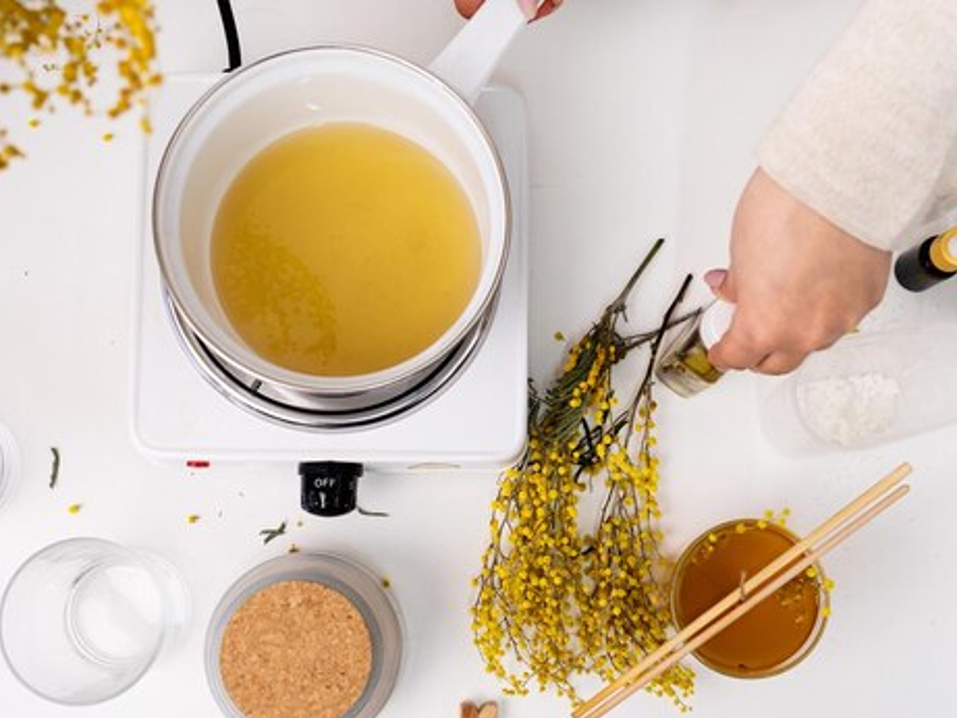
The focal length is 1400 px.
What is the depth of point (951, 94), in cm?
57.8
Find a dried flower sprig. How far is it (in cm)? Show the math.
Position in the image: (542, 536)
Opposite edges: (559, 694), (659, 241)
Span in pixels = √((659 - 559)² + (694 - 241)²) = 464 px
Physical span ≈ 24.4 cm
Distance from the camera = focal length × physical span / span in pixels = 1400 × 24.4 / 464 = 73.6 cm
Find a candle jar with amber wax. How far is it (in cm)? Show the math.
Position in the image: (760, 623)
Opposite edges: (704, 534), (796, 665)
Span in pixels = √((796 - 704)² + (665 - 534)²) = 160 px
Physical span ≈ 8.4 cm
Distance from the camera = focal length × physical span / span in pixels = 1400 × 8.4 / 160 = 73.5 cm
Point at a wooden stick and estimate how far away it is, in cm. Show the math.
Position in the image: (746, 588)
Opposite edges: (571, 716), (908, 463)
Span in pixels = √((908 - 571)² + (716 - 463)²) = 421 px
Physical span ≈ 19.8 cm
Distance from the camera = focal length × physical span / span in pixels = 1400 × 19.8 / 421 = 65.8 cm
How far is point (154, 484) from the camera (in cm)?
75.7
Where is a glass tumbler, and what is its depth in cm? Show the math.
Position in the image: (88, 619)
Opposite edges: (5, 654), (179, 580)
Span in pixels = √((179 - 5)² + (654 - 580)²) = 189 px
Physical span ≈ 10.2 cm
Distance from the camera = focal length × physical span / span in pixels = 1400 × 10.2 / 189 = 75.6 cm
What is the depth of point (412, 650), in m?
0.76
